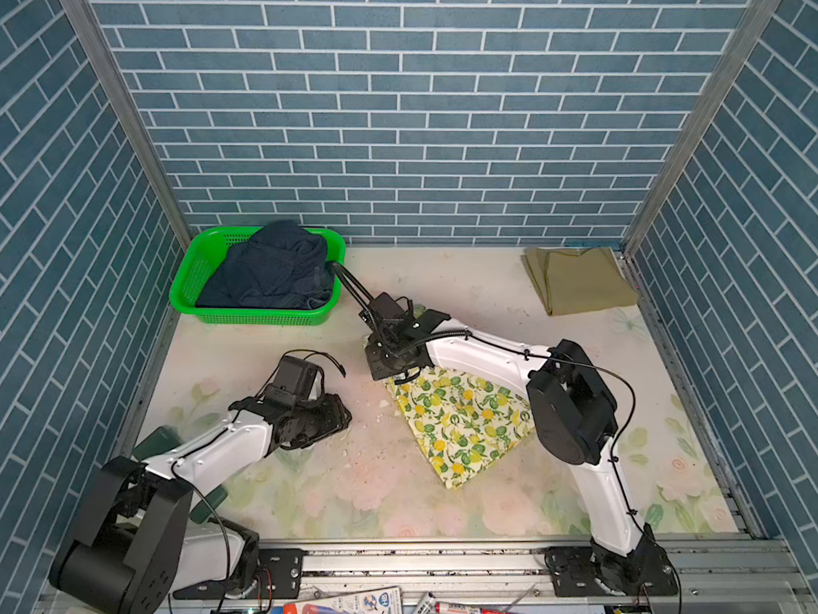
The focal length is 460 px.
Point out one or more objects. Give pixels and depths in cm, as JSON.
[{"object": "olive green skirt", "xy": [587, 279], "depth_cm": 115.4}, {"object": "dark navy skirt", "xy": [284, 265], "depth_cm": 110.9}, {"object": "red blue toothpaste box", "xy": [373, 608], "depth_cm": 70.8}]
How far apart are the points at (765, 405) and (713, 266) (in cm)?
28.7
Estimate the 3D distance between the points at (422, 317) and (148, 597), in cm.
47.0
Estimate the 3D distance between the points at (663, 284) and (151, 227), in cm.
125.8
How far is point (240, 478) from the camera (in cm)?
85.6
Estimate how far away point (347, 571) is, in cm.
76.6
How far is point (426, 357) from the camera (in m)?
0.694
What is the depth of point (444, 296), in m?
1.142
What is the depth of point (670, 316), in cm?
110.9
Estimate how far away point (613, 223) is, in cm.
123.7
